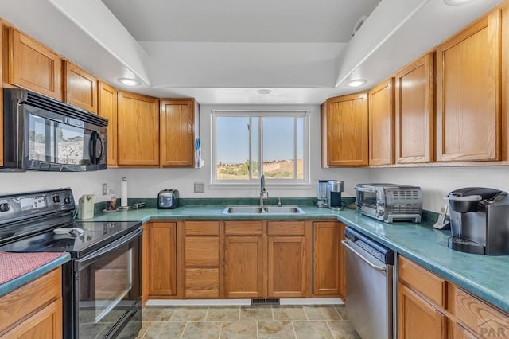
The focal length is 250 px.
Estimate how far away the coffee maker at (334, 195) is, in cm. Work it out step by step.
Edges: (336, 180), (333, 209)
Actual size ≈ 31.9 cm
Apparent size = √((336 - 333)² + (209 - 180)²) = 29 px
Distance = focal length · actual size / apparent size = 250 · 31.9 / 29 = 275.0 cm
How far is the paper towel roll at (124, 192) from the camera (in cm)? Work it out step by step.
Edges: (123, 177), (124, 209)
Actual size ≈ 35.6 cm
Apparent size = √((124 - 123)² + (209 - 177)²) = 32 px
Distance = focal length · actual size / apparent size = 250 · 35.6 / 32 = 278.1 cm
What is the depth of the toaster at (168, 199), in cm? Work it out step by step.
Edges: (157, 199), (179, 199)
Actual size ≈ 24.7 cm
Apparent size = 179 - 157 = 22 px
Distance = focal length · actual size / apparent size = 250 · 24.7 / 22 = 280.7 cm
